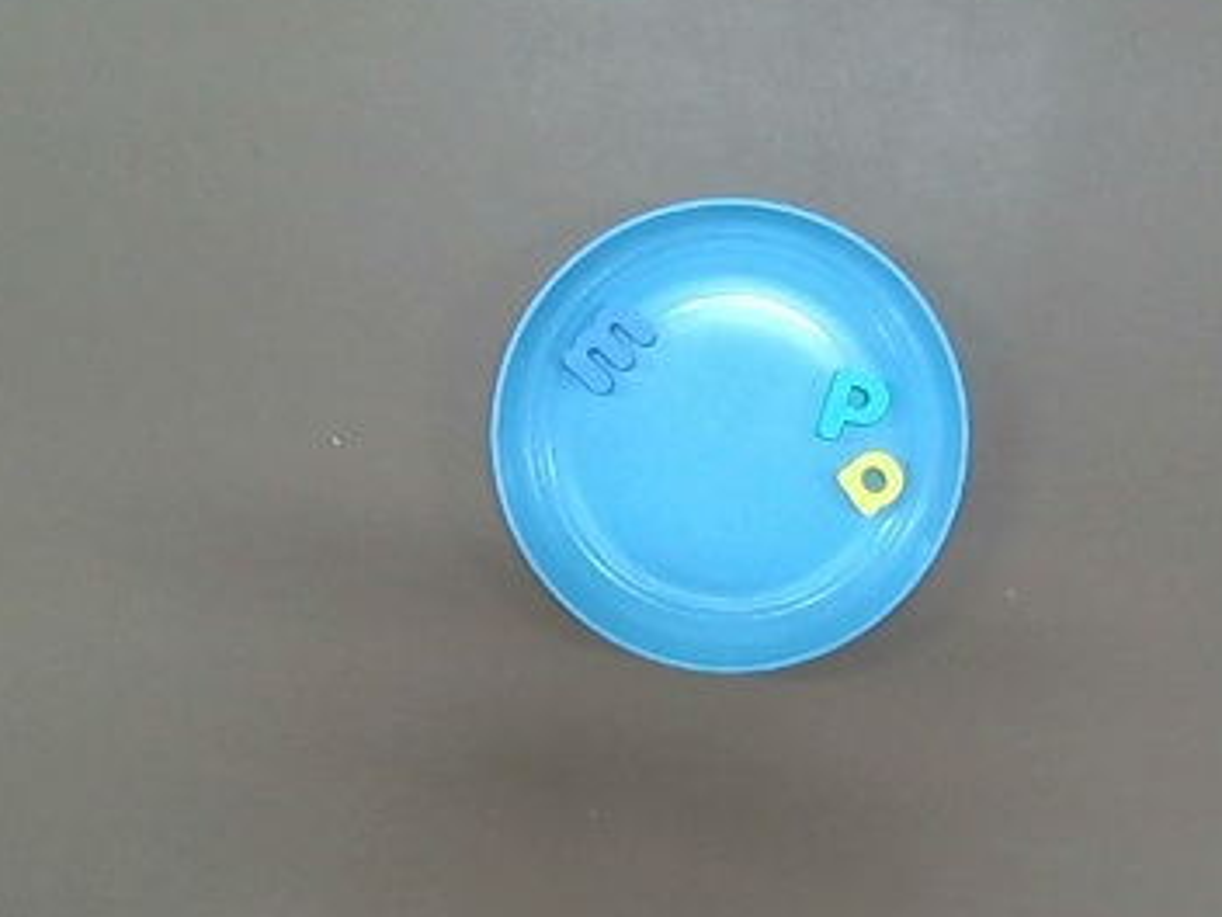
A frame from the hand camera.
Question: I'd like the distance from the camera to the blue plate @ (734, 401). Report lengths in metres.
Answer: 0.574 m

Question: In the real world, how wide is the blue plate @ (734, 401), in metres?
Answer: 0.197 m

